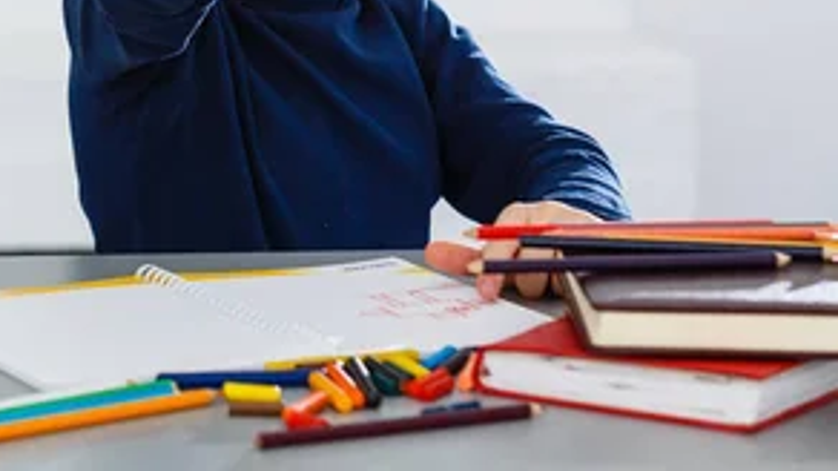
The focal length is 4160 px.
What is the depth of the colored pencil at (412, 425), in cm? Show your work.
Opposite edges: (255, 439), (535, 407)
Real size parallel to the image plane ≈ 16.1 cm
Apparent size = √((535 − 255)² + (439 − 407)²) = 282 px
Distance from the camera = focal length × real size / apparent size = 4160 × 16.1 / 282 = 237.5 cm
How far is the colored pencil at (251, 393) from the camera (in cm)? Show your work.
Opposite edges: (221, 391), (282, 394)
Real size parallel to the image plane ≈ 3.6 cm
Apparent size = √((282 − 221)² + (394 − 391)²) = 61 px
Distance from the camera = focal length × real size / apparent size = 4160 × 3.6 / 61 = 245.5 cm
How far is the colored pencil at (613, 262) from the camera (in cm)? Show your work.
Opposite edges: (473, 266), (792, 260)
Real size parallel to the image plane ≈ 19.6 cm
Apparent size = √((792 − 473)² + (266 − 260)²) = 319 px
Distance from the camera = focal length × real size / apparent size = 4160 × 19.6 / 319 = 255.6 cm
